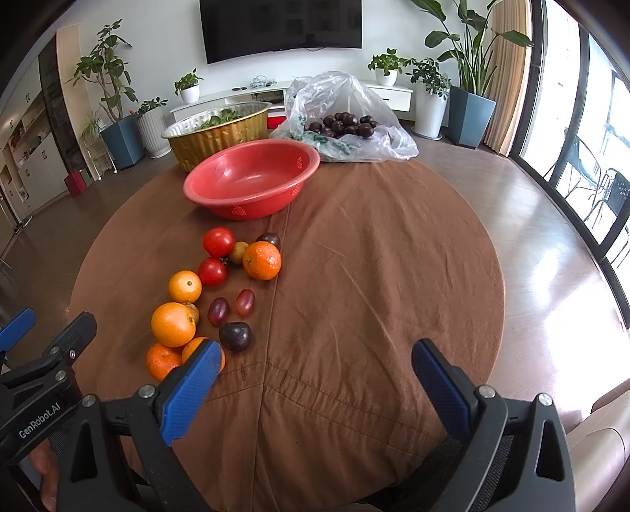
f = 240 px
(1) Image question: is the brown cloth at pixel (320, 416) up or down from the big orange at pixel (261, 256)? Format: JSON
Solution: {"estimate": "down"}
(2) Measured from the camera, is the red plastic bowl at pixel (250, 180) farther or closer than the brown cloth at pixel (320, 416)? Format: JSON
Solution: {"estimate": "farther"}
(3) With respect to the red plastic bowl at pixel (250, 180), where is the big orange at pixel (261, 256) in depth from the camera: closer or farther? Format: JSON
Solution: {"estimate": "closer"}
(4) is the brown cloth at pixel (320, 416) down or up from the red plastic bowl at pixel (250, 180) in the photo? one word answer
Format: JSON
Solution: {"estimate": "down"}
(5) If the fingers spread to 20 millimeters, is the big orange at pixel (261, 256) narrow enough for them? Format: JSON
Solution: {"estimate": false}
